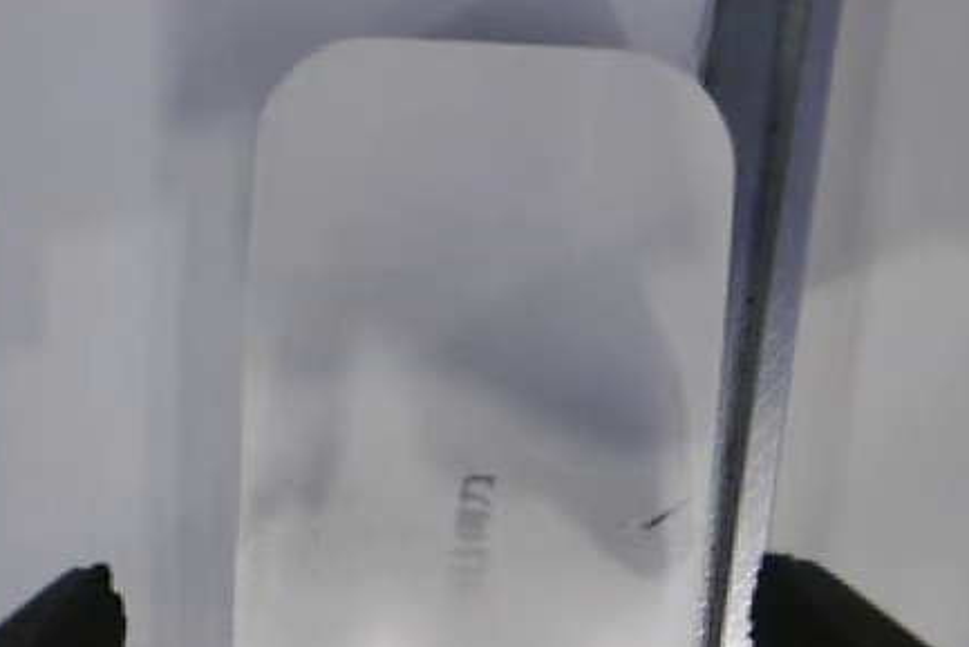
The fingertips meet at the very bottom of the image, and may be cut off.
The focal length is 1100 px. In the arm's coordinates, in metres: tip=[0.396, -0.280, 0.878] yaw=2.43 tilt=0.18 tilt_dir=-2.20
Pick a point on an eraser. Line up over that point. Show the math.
Eraser: pixel (484, 422)
Going straight down, the gripper lands at: (430, 554)
Offset right in the image ~ 0.006 m
Offset up in the image ~ 0.017 m
Image right, in the arm's axes = (cos(yaw), sin(yaw)) = (cos(2.43), sin(2.43)) = (-0.757, 0.653)
Image up, in the arm's axes = (-sin(yaw), cos(yaw)) = (-0.653, -0.757)
Move = offset right * image right + offset up * image up = 0.006 * (-0.757, 0.653) + 0.017 * (-0.653, -0.757) = (-0.016, -0.009) m
Target = tip + move = (0.396, -0.280) + (-0.016, -0.009) = (0.380, -0.289) m
Distance to move = sqrt((-0.016)**2 + (-0.009)**2) = 0.018 m
Lined up to begin with (within 0.02 m)? 0.018 < 0.02, so yes
